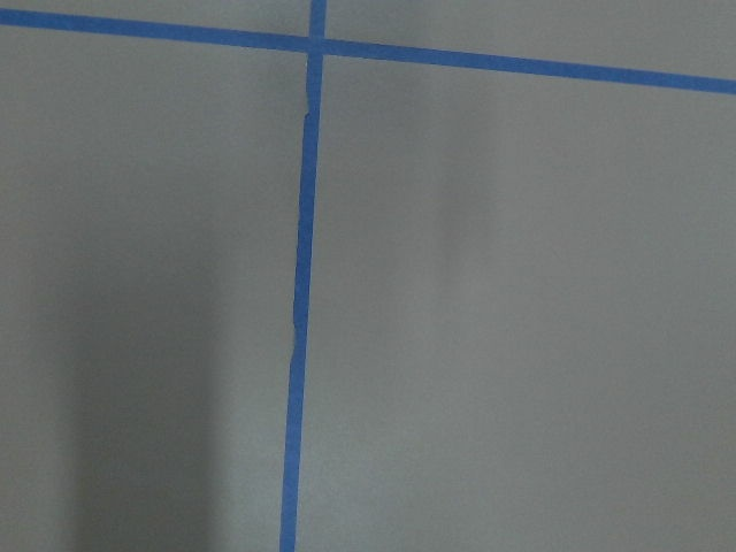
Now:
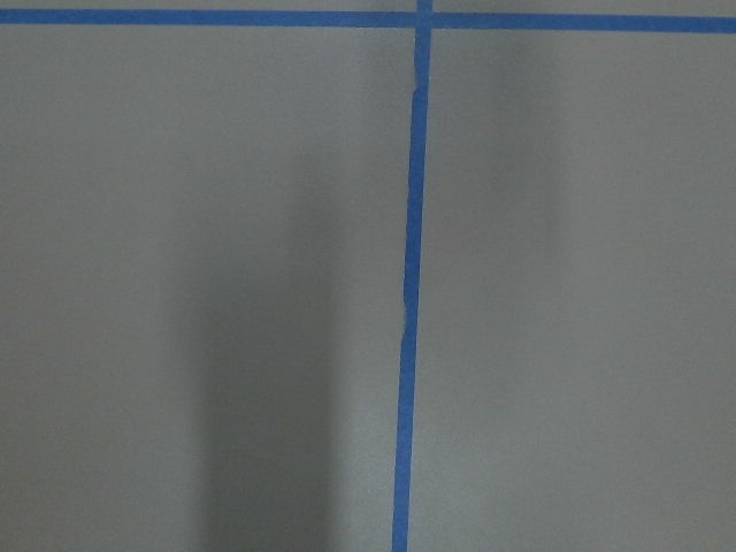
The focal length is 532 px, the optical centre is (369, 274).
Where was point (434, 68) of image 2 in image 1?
[325, 93]
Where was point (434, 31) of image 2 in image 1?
[325, 57]
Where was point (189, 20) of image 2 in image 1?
[68, 25]
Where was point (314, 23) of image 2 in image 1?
[204, 39]
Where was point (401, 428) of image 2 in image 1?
[289, 448]
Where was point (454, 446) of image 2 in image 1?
[342, 464]
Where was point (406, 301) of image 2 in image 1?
[295, 322]
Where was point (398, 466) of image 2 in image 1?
[286, 486]
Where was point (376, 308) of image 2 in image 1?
[265, 329]
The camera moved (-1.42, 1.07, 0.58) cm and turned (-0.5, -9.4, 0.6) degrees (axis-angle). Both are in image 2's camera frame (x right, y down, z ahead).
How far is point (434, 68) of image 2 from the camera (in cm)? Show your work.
In image 1: (325, 93)
Lens distortion: small
With the camera's turn undone = (325, 93) rotated by (0.5, 9.4, -0.6) degrees = (411, 88)
Shift in x = 411 − 434 = -23 px
Pixels from centre = 411 − 369 = 42 px
Depth = (focal length × move right − pixels from centre × move ahead) / shift = (532 × (-1.42) − 42 × 0.58) / (-23) = (-755.44 − 24.36) / (-23) = -779.8 / (-23) = 33.9 cm
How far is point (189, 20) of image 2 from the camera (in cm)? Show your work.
In image 1: (68, 25)
Lens distortion: small
With the camera's turn undone = (68, 25) rotated by (0.5, 9.4, -0.6) degrees = (171, 40)
Shift in y = 40 − 20 = 20 px
Pixels from centre = 40 − 274 = -234 px
Depth = (focal length × move down − pixels from centre × move ahead) / shift = (532 × 1.07 − (-234) × 0.58) / 20 = (569.24 − (-135.72)) / 20 = 704.96 / 20 = 35.2 cm
